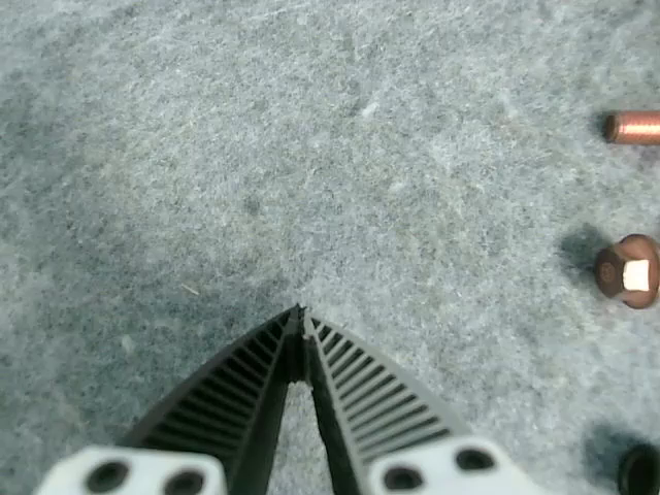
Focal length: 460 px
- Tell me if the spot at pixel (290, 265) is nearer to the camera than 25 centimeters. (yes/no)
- Yes.
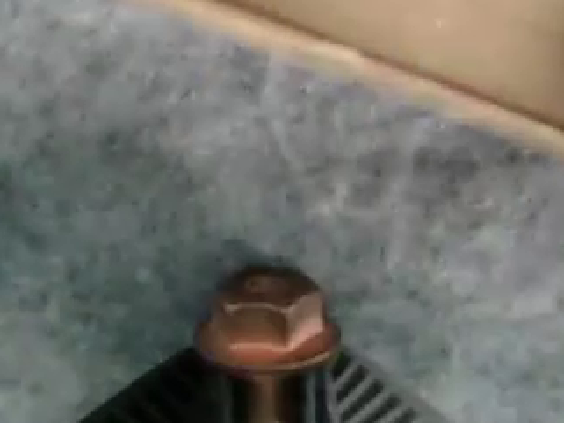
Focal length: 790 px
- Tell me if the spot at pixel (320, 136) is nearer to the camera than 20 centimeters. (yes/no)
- Yes.
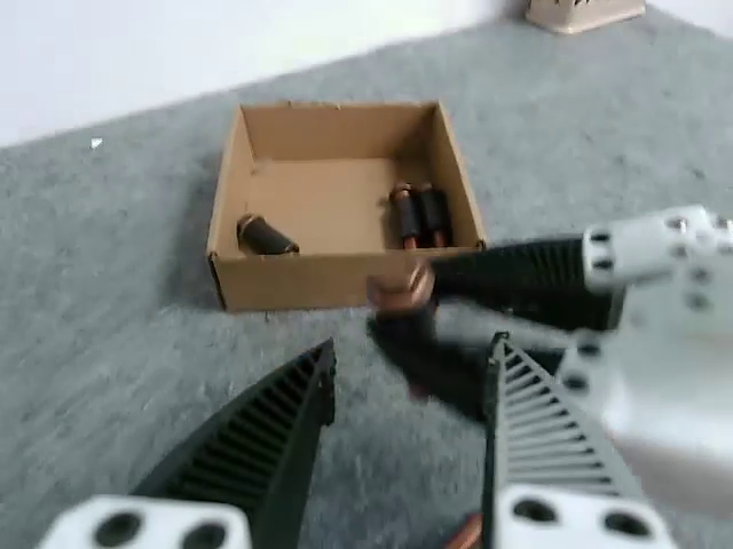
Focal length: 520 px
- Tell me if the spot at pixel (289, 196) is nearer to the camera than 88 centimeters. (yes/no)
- Yes.
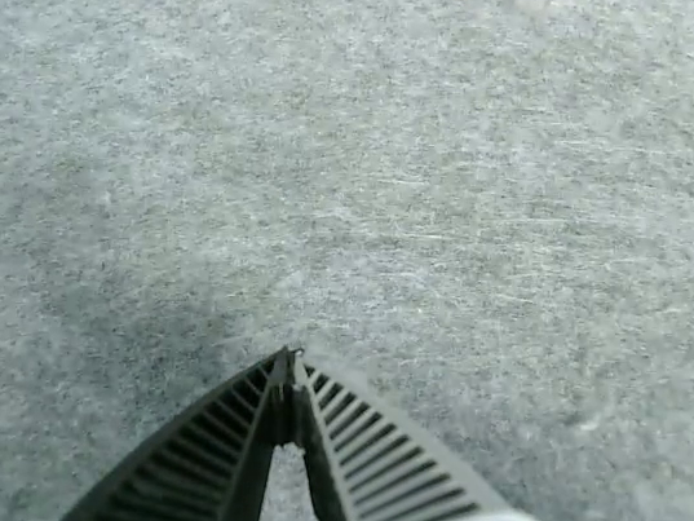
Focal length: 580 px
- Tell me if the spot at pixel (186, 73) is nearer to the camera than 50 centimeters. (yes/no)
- Yes.
